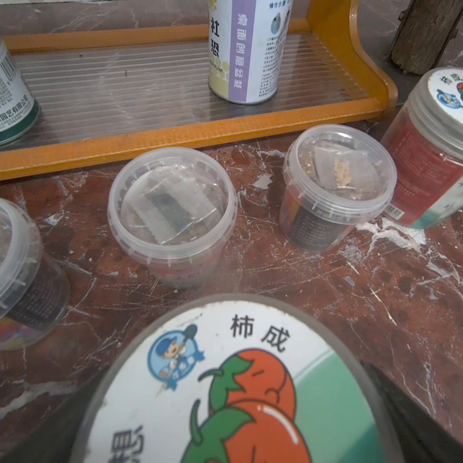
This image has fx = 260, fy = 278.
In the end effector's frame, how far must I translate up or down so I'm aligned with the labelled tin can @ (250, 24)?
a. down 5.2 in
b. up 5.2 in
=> b
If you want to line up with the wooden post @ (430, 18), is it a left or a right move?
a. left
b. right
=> b
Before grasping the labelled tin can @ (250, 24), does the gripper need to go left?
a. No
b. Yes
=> a
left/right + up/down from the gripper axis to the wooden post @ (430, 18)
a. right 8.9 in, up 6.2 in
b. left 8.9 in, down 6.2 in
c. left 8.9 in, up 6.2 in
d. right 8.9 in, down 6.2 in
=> a
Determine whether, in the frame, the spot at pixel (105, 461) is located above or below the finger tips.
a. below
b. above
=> a
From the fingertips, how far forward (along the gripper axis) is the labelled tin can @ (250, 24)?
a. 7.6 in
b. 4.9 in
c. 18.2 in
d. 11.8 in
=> a
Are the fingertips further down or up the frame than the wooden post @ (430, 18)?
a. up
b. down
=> b
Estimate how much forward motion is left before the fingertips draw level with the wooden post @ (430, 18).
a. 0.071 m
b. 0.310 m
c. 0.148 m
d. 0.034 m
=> b
